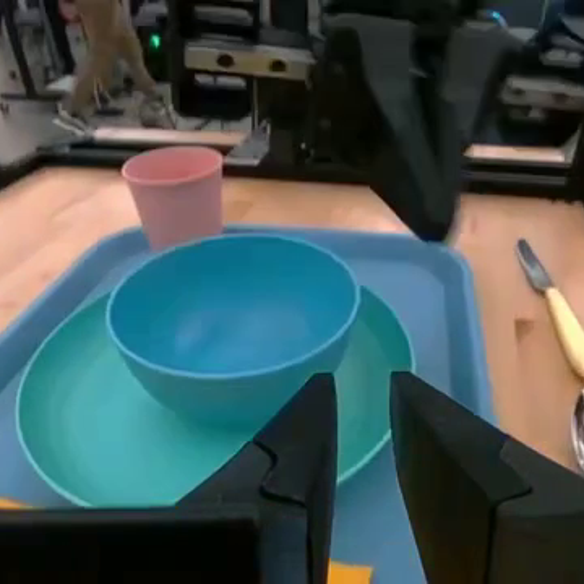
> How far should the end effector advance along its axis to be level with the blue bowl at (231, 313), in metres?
0.252 metres.
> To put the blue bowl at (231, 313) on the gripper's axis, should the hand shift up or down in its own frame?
Down.
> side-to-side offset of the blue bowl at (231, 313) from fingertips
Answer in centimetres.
Left 6.7 centimetres.
